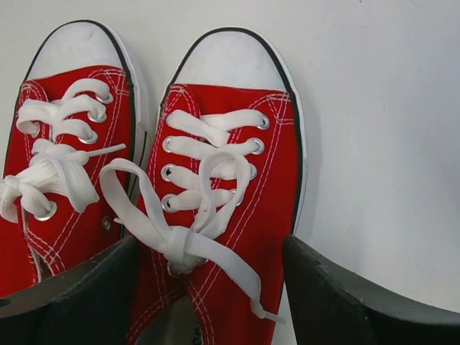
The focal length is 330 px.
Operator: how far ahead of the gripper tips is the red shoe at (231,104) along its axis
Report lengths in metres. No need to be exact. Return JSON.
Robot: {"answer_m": 0.07}
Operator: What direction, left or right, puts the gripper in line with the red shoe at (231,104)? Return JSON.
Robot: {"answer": "right"}
